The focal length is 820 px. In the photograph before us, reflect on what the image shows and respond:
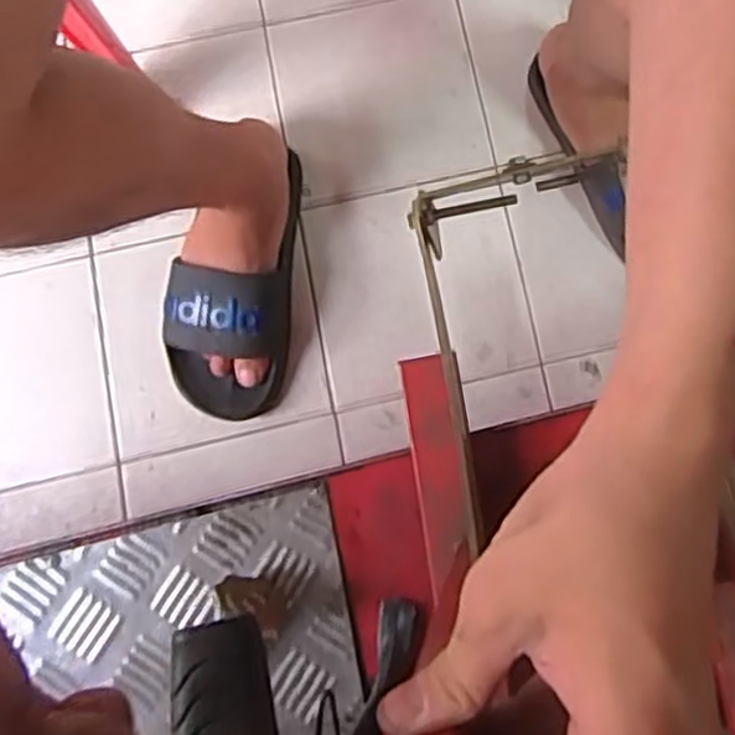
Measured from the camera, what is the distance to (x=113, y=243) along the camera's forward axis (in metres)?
0.848

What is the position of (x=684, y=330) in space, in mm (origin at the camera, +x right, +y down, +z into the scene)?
(91, -11, 224)

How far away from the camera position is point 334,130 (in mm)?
810

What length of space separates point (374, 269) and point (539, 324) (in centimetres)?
16.7

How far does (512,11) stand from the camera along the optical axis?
771 mm

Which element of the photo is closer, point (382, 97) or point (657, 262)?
point (657, 262)

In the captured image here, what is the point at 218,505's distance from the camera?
24.78 inches

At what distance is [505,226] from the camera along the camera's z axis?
777mm

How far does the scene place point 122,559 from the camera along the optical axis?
0.643m

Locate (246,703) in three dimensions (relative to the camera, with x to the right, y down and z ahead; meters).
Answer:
(-0.045, 0.135, 0.389)

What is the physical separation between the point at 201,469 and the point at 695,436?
64.5cm

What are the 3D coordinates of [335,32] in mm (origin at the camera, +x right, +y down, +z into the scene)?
(-32, -346, 815)

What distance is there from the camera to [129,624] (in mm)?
636

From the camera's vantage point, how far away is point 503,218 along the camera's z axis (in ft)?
2.551

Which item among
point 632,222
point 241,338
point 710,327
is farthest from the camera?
point 241,338

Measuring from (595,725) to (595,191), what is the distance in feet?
1.899

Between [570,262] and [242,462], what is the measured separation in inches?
14.11

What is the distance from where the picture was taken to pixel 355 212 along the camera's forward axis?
790mm

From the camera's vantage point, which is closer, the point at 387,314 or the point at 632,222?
the point at 632,222

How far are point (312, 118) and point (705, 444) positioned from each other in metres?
0.667

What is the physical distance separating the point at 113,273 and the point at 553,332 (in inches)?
16.62

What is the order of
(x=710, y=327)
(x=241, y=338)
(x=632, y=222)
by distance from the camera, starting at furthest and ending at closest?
(x=241, y=338), (x=632, y=222), (x=710, y=327)

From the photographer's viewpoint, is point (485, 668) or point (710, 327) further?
point (485, 668)
